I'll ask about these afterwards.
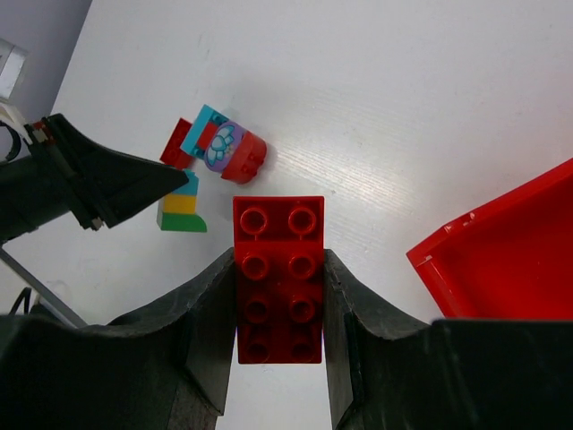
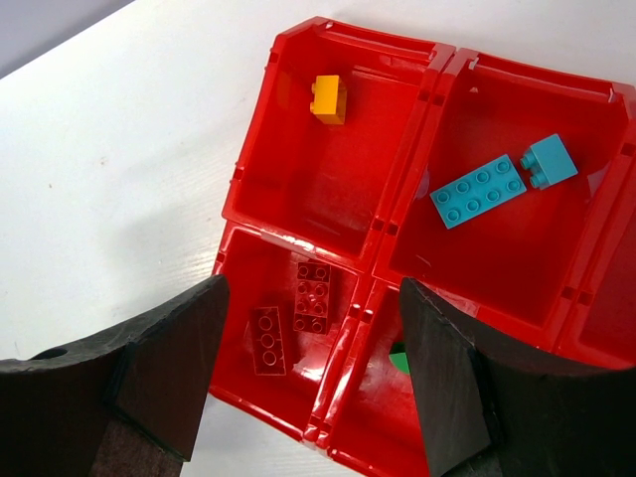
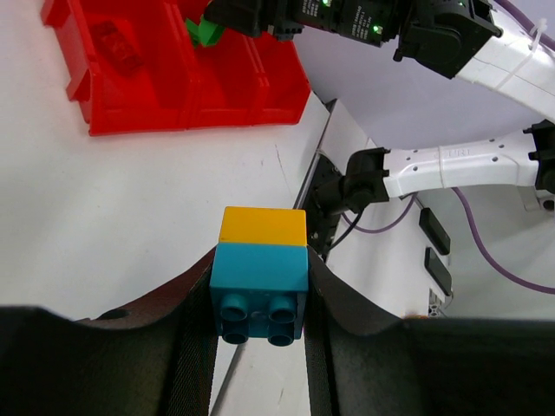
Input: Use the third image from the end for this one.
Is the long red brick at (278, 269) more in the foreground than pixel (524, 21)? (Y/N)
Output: Y
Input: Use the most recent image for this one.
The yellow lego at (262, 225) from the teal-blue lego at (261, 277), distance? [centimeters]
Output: 2.3 centimeters
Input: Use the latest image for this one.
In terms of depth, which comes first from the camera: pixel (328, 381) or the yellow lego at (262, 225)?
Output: pixel (328, 381)
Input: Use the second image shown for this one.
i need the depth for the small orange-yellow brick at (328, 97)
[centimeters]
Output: 31.4 centimeters
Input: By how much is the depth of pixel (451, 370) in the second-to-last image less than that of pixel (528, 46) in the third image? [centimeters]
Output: 25.0 centimeters
